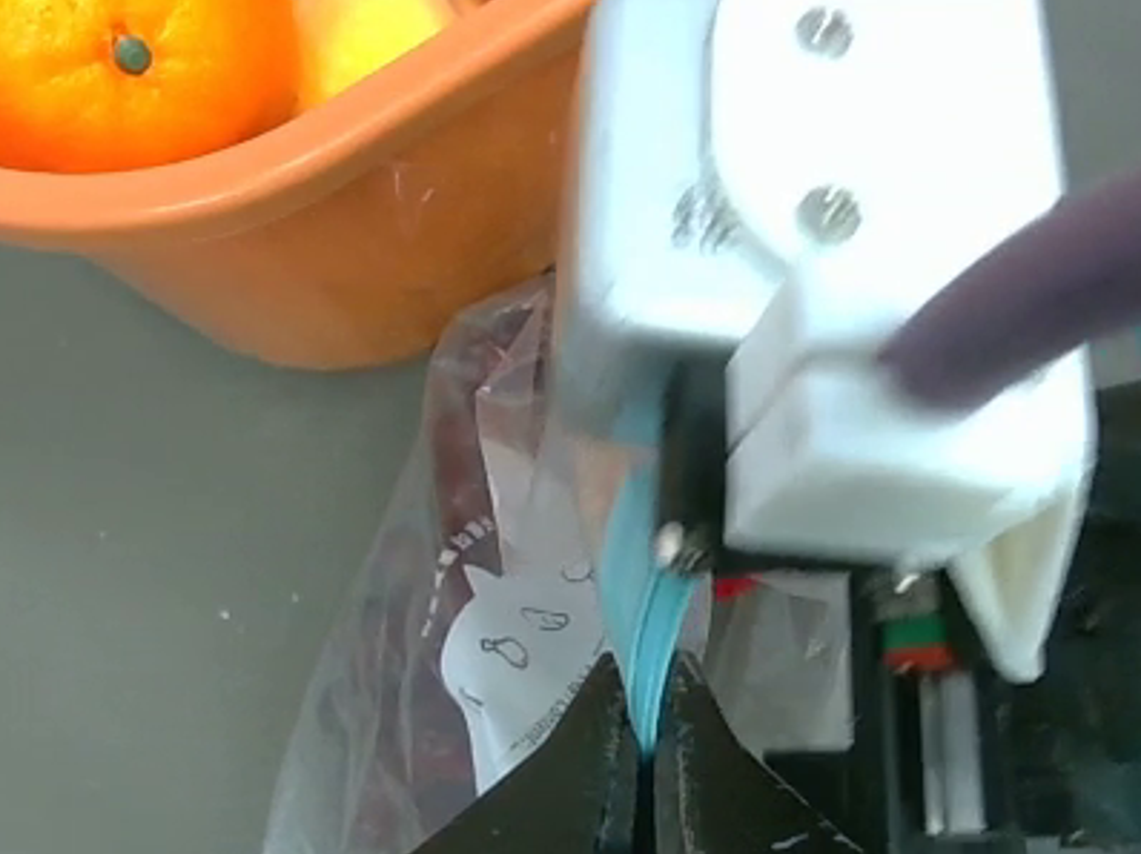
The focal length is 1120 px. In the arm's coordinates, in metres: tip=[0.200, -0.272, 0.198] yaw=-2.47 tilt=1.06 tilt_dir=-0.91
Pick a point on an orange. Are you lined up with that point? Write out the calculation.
Orange: pixel (87, 4)
Going straight down, the gripper lands at: (647, 679)
Error right in the image ≈ -0.100 m
Error up in the image ≈ 0.122 m
Image right, in the arm's axes = (cos(yaw), sin(yaw)) = (cos(-2.47), sin(-2.47)) = (-0.783, -0.622)
Image up, in the arm's axes = (-sin(yaw), cos(yaw)) = (0.622, -0.783)
Move = error right * image right + error up * image up = -0.100 * (-0.783, -0.622) + 0.122 * (0.622, -0.783) = (0.154, -0.033) m
New position = tip + move = (0.200, -0.272) + (0.154, -0.033) = (0.354, -0.305) m
Distance to move = sqrt(0.154^2 + (-0.033)^2) = 0.157 m
Lined up (within 0.02 m)? 0.157 >= 0.02, so no
